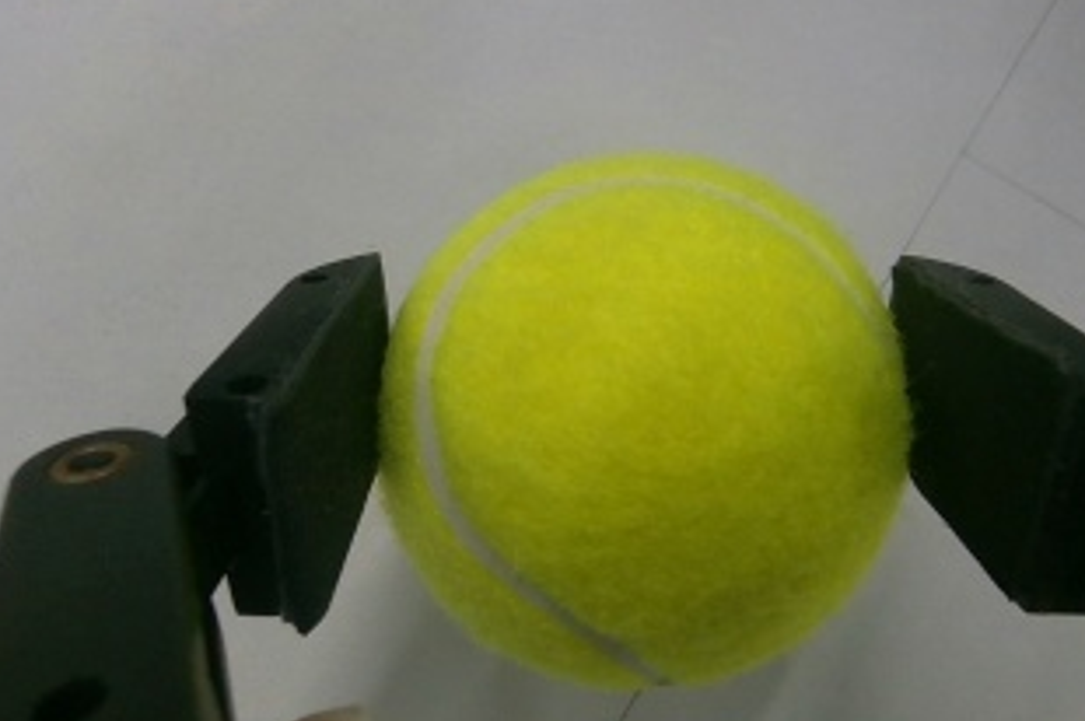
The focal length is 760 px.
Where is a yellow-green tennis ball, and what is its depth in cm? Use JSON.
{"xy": [645, 400], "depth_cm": 8.4}
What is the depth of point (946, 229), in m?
0.163
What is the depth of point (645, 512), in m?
0.084
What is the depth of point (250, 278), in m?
0.147
